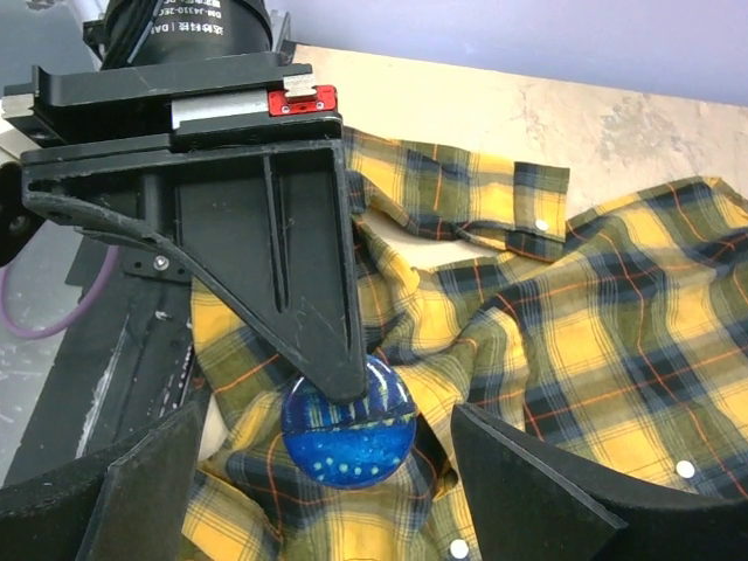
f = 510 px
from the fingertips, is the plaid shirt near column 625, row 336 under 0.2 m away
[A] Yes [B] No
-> B
